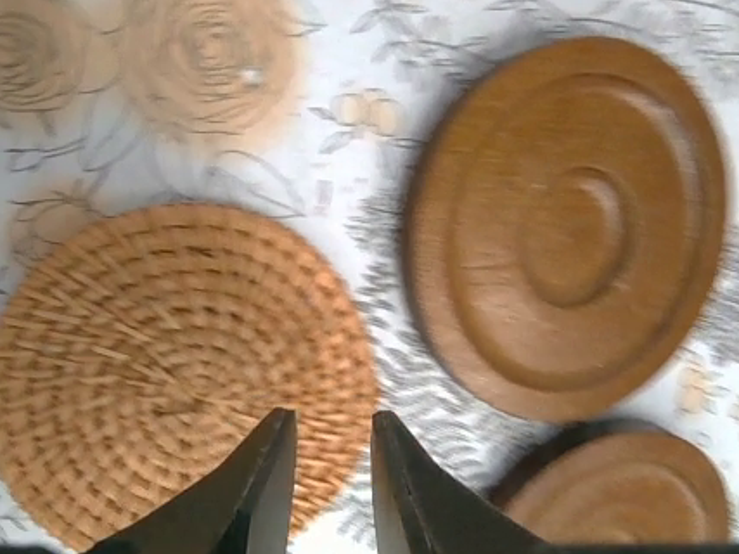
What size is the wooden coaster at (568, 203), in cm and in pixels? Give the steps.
True size ≈ 10.8 cm
Opposite edges: (479, 398), (651, 54)
Size in pixels = √((651 − 479)² + (398 − 54)²) = 385 px
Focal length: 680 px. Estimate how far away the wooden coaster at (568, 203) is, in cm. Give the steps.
Distance from the camera = focal length × true size ÷ size in pixels = 680 × 10.8 ÷ 385 = 19.1 cm
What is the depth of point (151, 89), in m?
0.155
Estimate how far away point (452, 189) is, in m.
0.176
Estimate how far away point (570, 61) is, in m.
0.178
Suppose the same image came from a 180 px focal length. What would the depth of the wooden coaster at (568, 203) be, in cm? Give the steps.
Distance from the camera = focal length × true size ÷ size in pixels = 180 × 10.8 ÷ 385 = 5.0 cm
